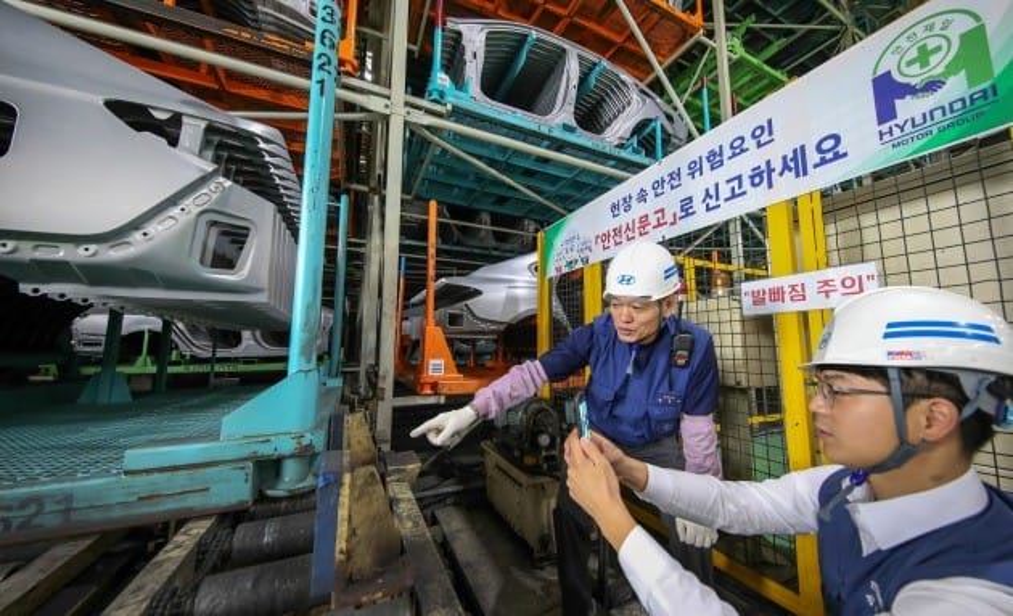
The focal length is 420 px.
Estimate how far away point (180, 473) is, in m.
0.797
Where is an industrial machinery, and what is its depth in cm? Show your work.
Pixel: (526, 472)
Opposite edges: (524, 402), (536, 560)
Size in the image = √((536 − 524)² + (560 − 402)²) = 158 px
Actual size ≈ 61.4 cm
Distance from the camera = focal length × actual size / size in the image = 420 × 61.4 / 158 = 163.2 cm
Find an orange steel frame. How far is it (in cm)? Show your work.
Pixel: (438, 348)
Opposite edges: (430, 200), (449, 394)
Size in the image = √((449 − 430)² + (394 − 200)²) = 195 px
Actual size ≈ 94.6 cm
Distance from the camera = focal length × actual size / size in the image = 420 × 94.6 / 195 = 203.8 cm
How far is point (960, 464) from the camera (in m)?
0.686
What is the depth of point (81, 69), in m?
0.955
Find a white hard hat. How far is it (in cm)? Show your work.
Pixel: (642, 272)
Opposite edges: (605, 277), (677, 269)
Size in the image = √((677 − 605)² + (277 − 269)²) = 72 px
Actual size ≈ 21.7 cm
Distance from the camera = focal length × actual size / size in the image = 420 × 21.7 / 72 = 126.6 cm
